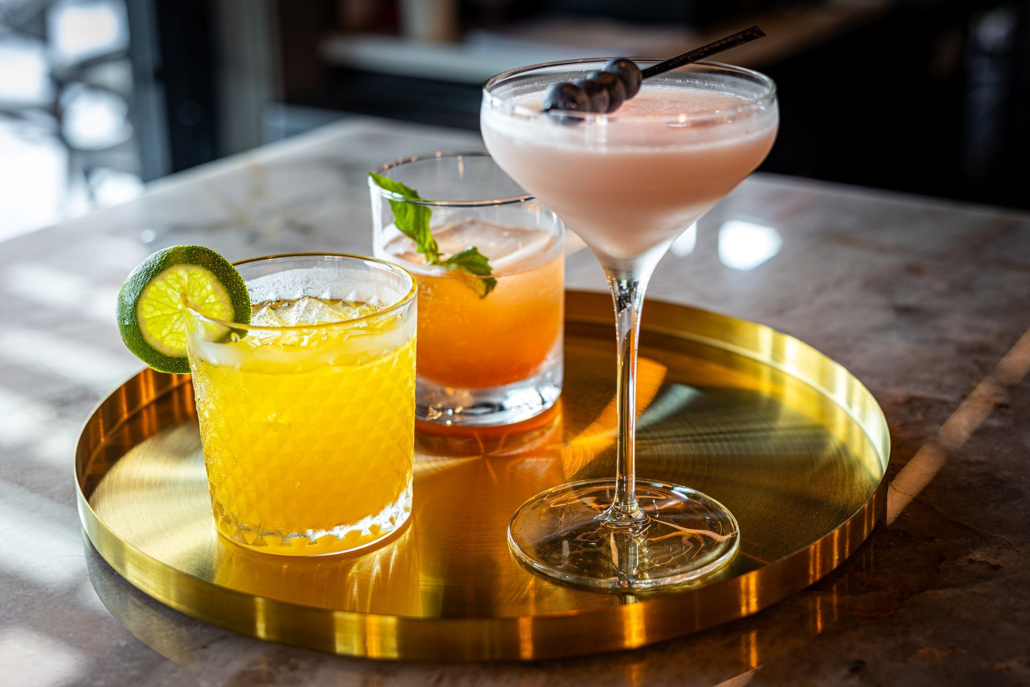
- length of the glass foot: 8.1 cm
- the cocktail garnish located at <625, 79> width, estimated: 1.3 cm
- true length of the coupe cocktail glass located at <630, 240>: 17.6 cm
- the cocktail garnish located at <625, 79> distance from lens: 54.2 cm
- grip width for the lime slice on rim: 4.6 cm
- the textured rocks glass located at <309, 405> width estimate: 7.5 cm
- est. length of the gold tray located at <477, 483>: 28.9 cm
